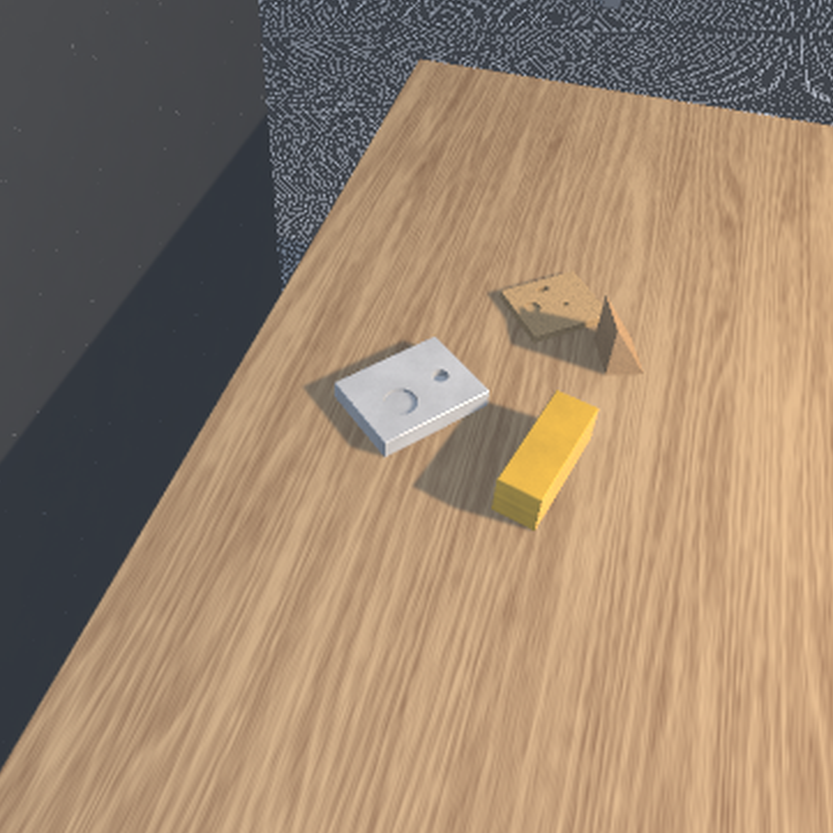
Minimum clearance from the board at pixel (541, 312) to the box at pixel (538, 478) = 10 cm
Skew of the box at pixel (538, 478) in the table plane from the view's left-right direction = 60°
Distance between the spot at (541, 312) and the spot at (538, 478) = 23 cm
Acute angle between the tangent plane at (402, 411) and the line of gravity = 82°
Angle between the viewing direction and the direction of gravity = 40°
